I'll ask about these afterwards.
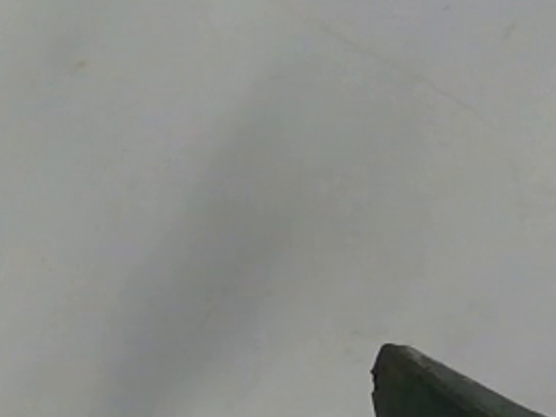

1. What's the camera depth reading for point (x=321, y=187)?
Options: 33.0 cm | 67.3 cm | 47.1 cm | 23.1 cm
33.0 cm
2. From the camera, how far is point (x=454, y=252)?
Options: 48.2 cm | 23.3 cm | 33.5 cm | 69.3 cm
33.5 cm
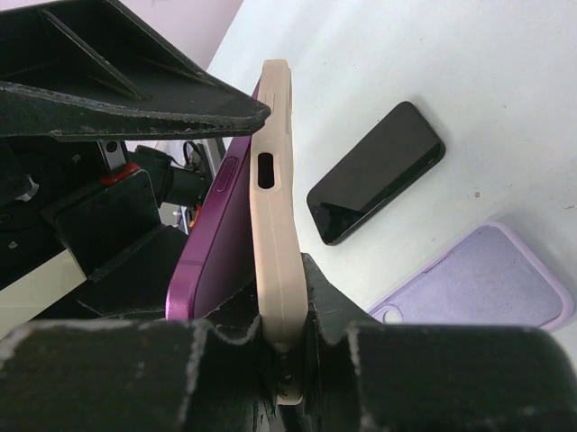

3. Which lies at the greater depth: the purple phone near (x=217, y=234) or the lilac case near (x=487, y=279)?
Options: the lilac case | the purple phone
the lilac case
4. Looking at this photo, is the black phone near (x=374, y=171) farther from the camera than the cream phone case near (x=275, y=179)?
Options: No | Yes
Yes
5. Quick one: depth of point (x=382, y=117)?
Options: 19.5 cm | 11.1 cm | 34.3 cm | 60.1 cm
34.3 cm
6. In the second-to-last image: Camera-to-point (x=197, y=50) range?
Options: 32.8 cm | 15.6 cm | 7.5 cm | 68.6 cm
32.8 cm
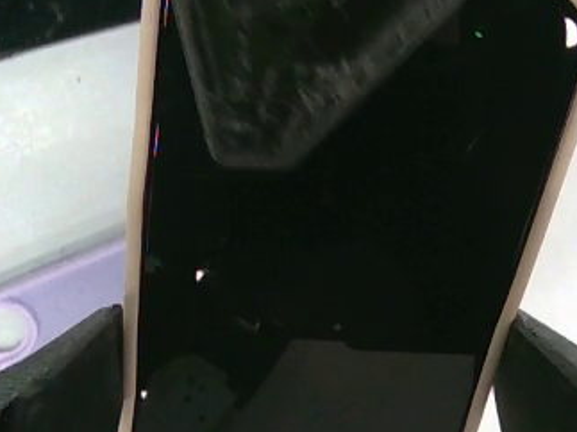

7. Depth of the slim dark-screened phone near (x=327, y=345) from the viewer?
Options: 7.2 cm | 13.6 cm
13.6 cm
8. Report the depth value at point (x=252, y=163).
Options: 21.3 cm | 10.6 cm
10.6 cm
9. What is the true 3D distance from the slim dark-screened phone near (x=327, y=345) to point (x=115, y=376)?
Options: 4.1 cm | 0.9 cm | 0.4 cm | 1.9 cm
4.1 cm
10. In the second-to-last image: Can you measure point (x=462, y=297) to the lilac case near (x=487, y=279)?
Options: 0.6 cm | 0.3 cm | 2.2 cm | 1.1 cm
2.2 cm
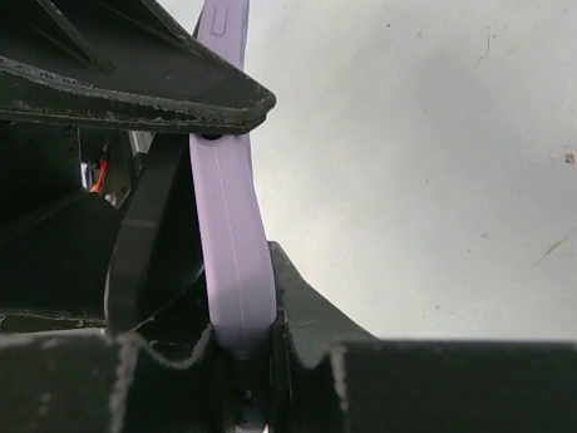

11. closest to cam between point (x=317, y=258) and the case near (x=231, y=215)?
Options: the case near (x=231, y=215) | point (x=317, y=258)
the case near (x=231, y=215)
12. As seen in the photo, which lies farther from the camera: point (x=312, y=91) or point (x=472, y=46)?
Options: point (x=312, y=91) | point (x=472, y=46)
point (x=312, y=91)
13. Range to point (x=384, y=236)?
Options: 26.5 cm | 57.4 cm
26.5 cm
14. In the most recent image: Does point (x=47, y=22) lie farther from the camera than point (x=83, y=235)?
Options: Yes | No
No
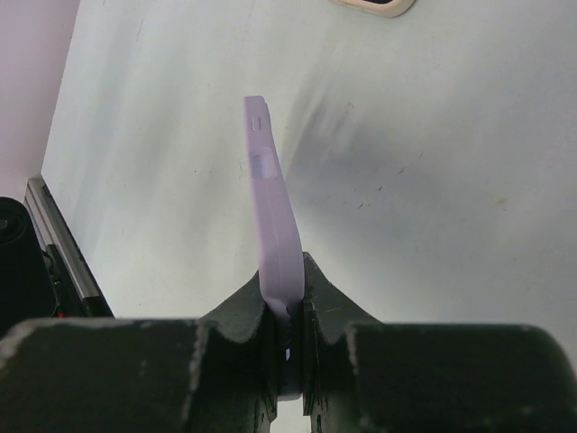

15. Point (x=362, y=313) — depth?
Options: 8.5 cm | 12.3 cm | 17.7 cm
8.5 cm
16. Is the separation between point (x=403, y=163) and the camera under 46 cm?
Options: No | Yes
Yes
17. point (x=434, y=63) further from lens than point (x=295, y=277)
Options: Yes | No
Yes
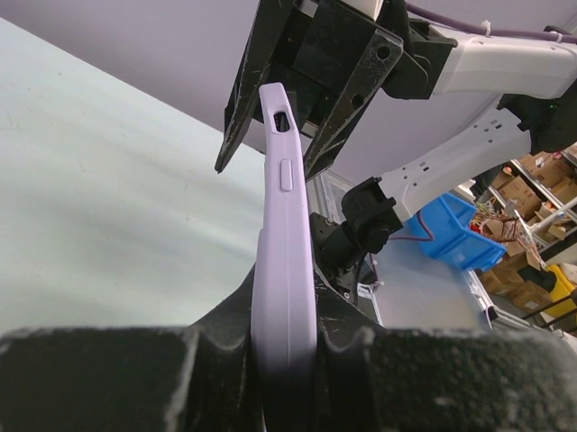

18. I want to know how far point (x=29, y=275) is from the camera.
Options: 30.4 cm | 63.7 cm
30.4 cm
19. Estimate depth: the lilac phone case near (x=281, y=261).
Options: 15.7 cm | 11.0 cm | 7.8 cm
7.8 cm
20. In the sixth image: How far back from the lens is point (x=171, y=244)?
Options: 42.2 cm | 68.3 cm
42.2 cm
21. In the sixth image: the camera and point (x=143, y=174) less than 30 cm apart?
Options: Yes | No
No
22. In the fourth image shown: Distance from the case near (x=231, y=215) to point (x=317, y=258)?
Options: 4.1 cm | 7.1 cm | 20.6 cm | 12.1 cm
20.6 cm
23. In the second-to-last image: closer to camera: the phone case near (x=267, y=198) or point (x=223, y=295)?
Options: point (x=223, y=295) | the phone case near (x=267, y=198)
the phone case near (x=267, y=198)
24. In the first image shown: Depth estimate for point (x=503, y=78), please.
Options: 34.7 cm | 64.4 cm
34.7 cm
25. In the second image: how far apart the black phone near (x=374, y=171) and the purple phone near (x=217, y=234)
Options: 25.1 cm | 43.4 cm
25.1 cm
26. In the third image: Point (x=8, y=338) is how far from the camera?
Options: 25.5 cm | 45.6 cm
25.5 cm
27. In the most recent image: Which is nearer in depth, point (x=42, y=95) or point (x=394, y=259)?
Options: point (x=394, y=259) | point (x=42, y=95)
point (x=42, y=95)
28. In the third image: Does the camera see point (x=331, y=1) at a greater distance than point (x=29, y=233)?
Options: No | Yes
No
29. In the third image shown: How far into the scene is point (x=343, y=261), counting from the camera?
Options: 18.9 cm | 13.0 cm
13.0 cm
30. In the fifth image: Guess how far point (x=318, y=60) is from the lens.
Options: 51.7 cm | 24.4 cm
24.4 cm
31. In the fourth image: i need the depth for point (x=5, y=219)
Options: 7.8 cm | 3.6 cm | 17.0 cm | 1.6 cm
17.0 cm
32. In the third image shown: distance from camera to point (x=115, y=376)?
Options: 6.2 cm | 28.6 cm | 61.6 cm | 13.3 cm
13.3 cm
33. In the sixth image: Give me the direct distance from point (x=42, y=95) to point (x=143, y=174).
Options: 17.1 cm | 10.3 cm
17.1 cm
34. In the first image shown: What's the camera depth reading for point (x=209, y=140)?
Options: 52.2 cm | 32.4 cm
32.4 cm
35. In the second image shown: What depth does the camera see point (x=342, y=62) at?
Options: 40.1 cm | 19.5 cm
40.1 cm
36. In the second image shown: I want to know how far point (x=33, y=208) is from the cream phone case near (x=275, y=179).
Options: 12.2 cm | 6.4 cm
12.2 cm
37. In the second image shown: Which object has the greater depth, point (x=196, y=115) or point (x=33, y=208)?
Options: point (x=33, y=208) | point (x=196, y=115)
point (x=33, y=208)
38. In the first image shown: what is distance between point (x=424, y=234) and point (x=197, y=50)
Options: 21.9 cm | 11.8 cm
11.8 cm
